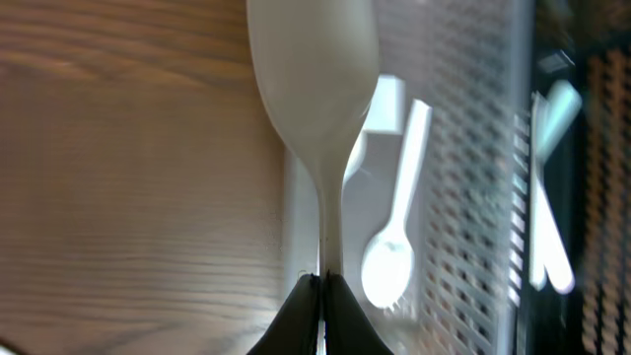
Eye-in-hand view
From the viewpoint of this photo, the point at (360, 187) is 25.7 centimeters away.
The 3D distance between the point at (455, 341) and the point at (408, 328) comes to 4.0 centimeters.
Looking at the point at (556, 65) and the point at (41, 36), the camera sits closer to the point at (41, 36).
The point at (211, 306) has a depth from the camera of 24.5 centimeters.
